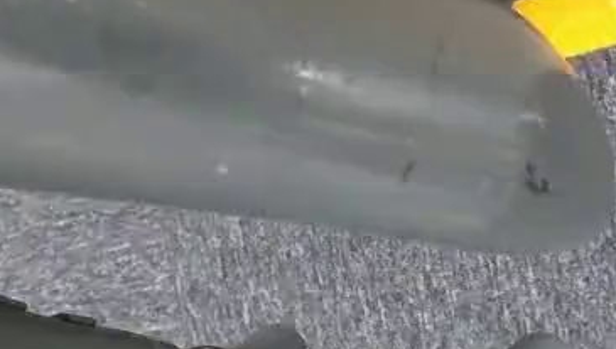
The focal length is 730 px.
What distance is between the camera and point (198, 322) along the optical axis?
790 mm

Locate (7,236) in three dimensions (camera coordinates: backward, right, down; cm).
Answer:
(-92.2, -36.3, 7.8)

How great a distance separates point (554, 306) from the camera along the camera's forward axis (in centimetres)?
60.8

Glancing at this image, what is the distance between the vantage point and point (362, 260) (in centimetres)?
69.7

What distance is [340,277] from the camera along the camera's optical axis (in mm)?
709

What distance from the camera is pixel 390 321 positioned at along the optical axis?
0.681m

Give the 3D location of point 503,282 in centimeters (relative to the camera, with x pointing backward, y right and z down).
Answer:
(-63.0, 17.4, 9.6)

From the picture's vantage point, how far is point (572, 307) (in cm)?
60.1

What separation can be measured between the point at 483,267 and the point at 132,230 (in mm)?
399

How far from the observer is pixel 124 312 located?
0.838 m

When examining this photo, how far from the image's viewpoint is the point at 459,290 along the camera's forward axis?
64.9 cm

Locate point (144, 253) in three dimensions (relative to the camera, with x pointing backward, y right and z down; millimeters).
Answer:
(-823, -179, 89)

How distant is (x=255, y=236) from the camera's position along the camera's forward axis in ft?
2.480
